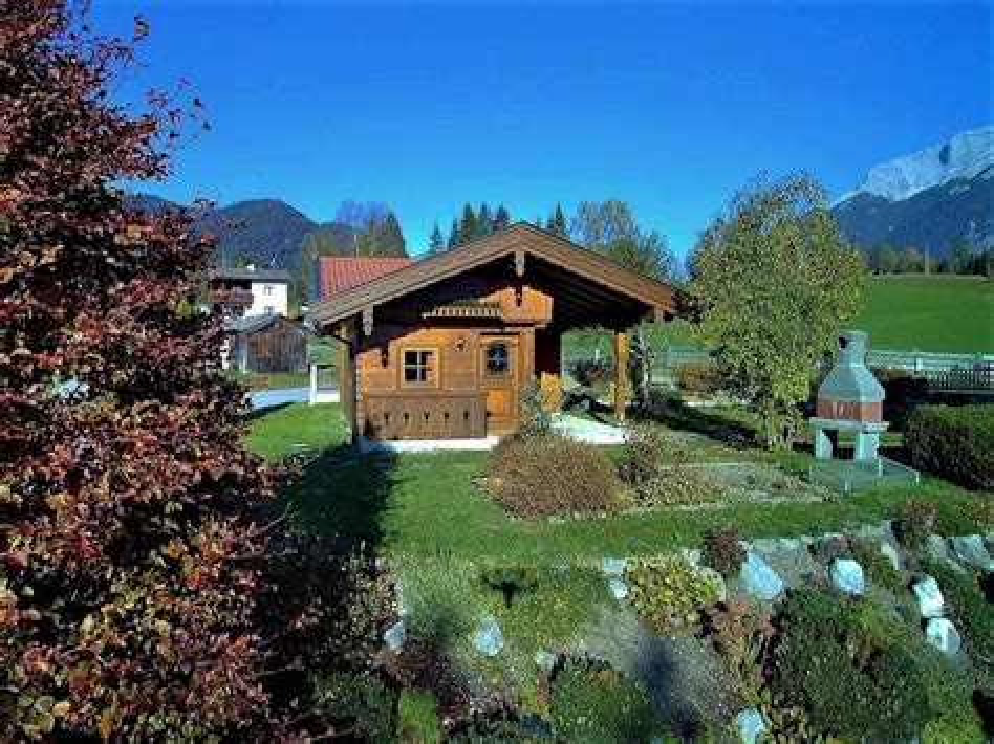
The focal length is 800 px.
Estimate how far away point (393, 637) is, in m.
7.195
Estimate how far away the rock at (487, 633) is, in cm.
735.2
